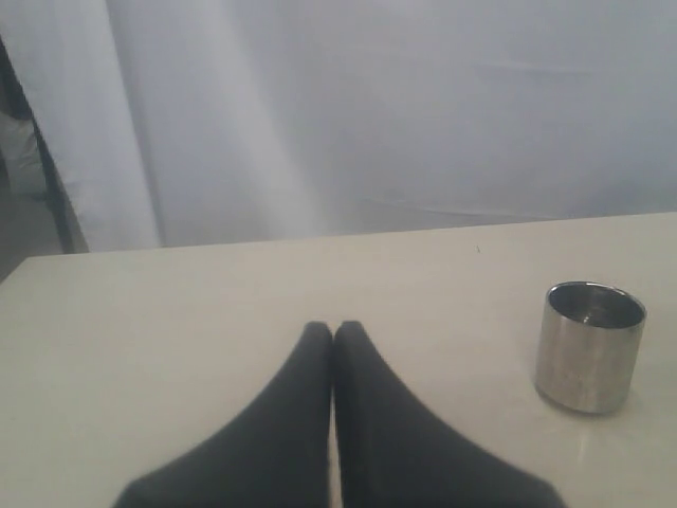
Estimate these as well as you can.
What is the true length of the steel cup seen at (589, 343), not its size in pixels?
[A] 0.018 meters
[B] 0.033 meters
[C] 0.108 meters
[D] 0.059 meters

C

